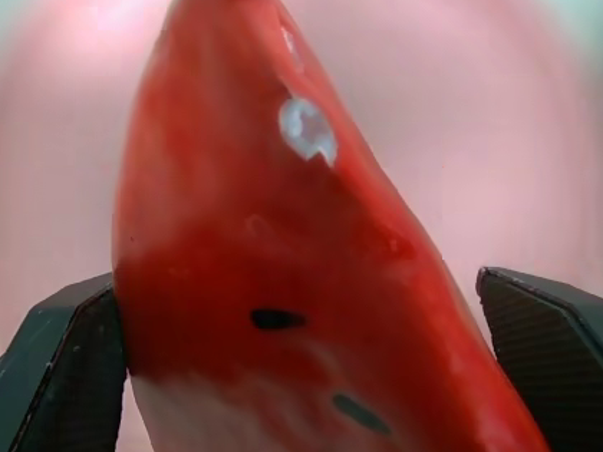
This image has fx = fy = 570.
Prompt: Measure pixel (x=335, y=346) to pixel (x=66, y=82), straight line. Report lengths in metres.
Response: 0.143 m

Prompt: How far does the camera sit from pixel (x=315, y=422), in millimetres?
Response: 68 mm

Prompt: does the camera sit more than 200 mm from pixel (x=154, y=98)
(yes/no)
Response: no

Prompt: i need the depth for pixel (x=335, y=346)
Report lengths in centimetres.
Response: 6.3 cm

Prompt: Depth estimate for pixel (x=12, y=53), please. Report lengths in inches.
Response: 6.4 in

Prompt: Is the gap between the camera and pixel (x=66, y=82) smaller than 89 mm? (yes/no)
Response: no

